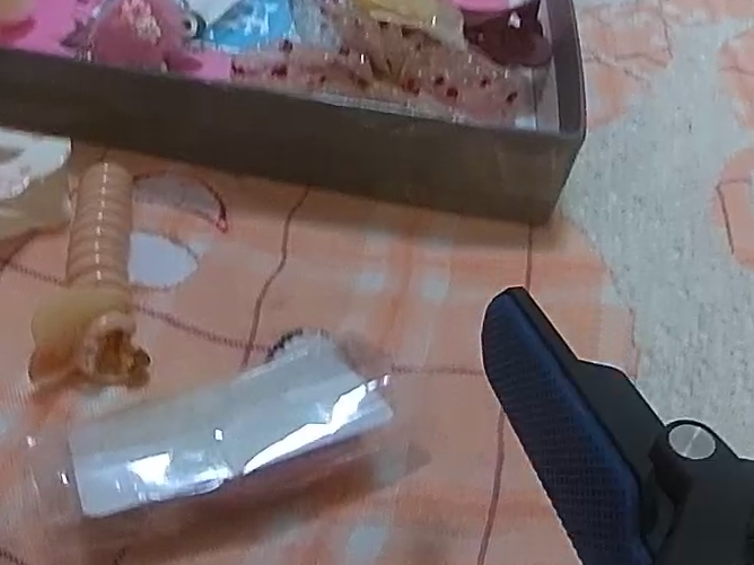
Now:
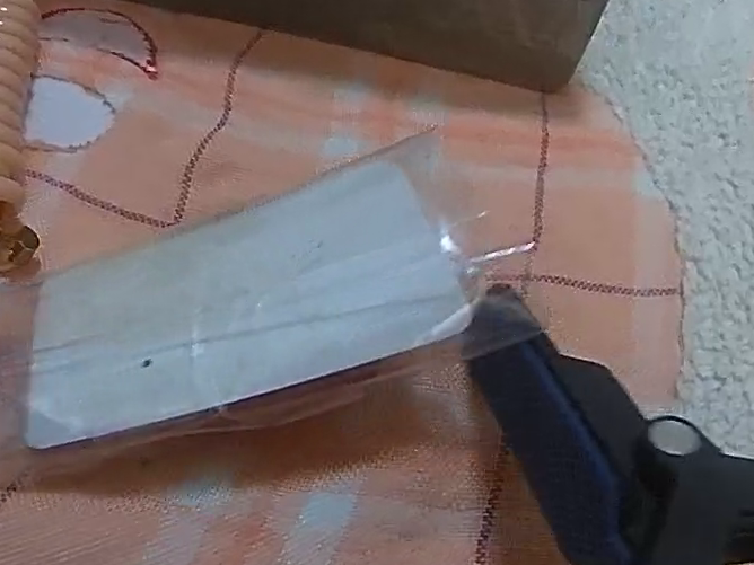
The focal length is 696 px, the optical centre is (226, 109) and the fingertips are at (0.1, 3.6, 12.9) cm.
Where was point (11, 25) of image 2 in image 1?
[112, 193]
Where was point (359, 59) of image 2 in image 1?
[384, 209]
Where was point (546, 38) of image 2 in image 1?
[527, 189]
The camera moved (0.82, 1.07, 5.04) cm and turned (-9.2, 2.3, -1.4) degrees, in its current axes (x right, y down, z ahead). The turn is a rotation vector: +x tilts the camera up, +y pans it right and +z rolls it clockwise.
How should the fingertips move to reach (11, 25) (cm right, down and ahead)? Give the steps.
In image 1: (112, 193)
Lens distortion: too large to triangulate
Estimated depth ~ 15.8 cm
Right of the camera ~ -5.1 cm
Down from the camera ~ -2.0 cm
Offset = (right, down, depth) - fingertips = (-5.1, -2.0, 15.8) - (0.1, 3.6, 12.9) = (-5.2, -5.6, 2.9) cm
Would the fingertips close on that exact spot? no
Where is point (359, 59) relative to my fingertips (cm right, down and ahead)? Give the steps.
In image 1: (384, 209)
Lens distortion: too large to triangulate
Estimated depth ~ 17.2 cm
Right of the camera = (x - centre x) * depth / focal length = (359 - 226) * 17.2 / 696 = 3.3 cm
Down from the camera = (y - centre y) * depth / focal length = (59 - 109) * 17.2 / 696 = -1.2 cm
Offset = (right, down, depth) - fingertips = (3.3, -1.2, 17.2) - (0.1, 3.6, 12.9) = (3.2, -4.8, 4.3) cm
Would the fingertips close on that exact spot? no
